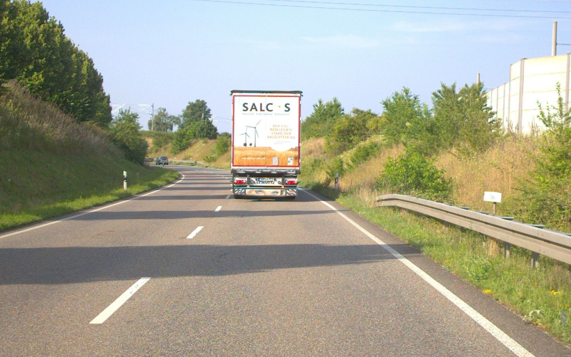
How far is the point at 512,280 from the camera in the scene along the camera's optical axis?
13671mm

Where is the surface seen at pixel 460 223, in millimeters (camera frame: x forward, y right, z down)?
(23802, 3550, 903)

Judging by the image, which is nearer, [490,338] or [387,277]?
[490,338]

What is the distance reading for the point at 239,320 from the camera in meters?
11.1

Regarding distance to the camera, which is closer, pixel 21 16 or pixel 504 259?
pixel 504 259

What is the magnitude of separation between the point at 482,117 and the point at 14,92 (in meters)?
31.4

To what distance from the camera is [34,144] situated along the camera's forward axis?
5399cm

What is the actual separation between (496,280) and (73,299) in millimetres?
5034

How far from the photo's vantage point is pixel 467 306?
1223cm

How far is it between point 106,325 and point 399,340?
8.70 feet

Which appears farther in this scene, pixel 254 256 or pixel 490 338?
pixel 254 256

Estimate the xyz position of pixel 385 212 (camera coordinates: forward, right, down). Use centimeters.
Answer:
(3019, 257, 86)

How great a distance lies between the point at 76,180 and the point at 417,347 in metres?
43.4

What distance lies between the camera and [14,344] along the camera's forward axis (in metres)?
9.53

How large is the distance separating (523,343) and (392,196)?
2277 cm

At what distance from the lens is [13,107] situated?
2300 inches

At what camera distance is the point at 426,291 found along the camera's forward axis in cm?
1360

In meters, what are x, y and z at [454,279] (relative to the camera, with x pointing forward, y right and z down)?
(14.98, 2.16, 1.27)

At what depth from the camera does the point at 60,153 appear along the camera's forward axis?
2298 inches

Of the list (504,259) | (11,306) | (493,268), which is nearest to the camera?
(11,306)

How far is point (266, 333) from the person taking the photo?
10348 millimetres

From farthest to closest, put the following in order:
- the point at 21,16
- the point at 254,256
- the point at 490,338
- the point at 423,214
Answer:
1. the point at 21,16
2. the point at 423,214
3. the point at 254,256
4. the point at 490,338

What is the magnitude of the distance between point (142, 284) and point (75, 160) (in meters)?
46.8
